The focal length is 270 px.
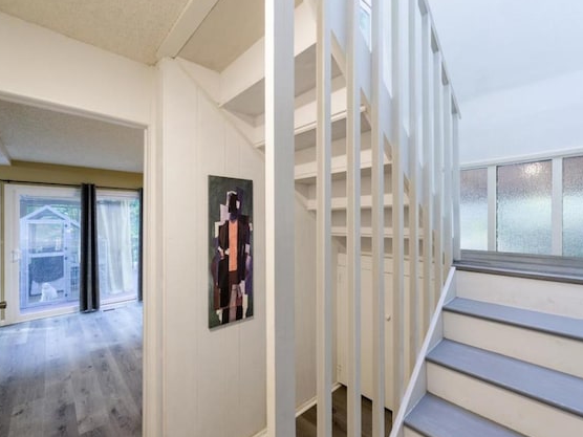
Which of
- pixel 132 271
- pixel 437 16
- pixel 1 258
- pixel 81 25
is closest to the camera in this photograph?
pixel 81 25

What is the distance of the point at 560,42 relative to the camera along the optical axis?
6.36ft

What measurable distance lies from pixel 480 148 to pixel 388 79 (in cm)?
107

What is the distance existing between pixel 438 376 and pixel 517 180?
6.27ft

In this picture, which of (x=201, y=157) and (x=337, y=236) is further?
(x=337, y=236)

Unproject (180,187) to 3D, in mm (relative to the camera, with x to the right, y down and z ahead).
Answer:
(-645, -185, 1620)

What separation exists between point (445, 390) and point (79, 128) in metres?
3.41

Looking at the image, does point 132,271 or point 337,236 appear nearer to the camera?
point 337,236

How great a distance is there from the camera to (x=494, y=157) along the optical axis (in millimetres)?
2261

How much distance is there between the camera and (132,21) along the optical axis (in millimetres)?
1310

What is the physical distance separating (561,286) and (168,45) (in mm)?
2195

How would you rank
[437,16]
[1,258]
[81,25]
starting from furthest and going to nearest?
[1,258], [437,16], [81,25]

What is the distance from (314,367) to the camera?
246cm

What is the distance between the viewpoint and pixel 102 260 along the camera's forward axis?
4.96 metres

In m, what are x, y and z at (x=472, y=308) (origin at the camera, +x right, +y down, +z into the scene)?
(0.86, 0.43, 1.25)

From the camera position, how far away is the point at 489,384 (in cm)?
99

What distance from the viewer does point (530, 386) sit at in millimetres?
932

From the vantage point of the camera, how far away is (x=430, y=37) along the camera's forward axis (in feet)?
4.15

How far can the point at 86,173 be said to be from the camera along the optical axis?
4.68 meters

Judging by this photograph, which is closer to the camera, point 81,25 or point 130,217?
point 81,25

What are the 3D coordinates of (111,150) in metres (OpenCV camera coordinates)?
(-2.20, -0.84, 3.42)

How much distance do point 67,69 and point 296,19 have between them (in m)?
1.18

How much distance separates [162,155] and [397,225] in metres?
1.34
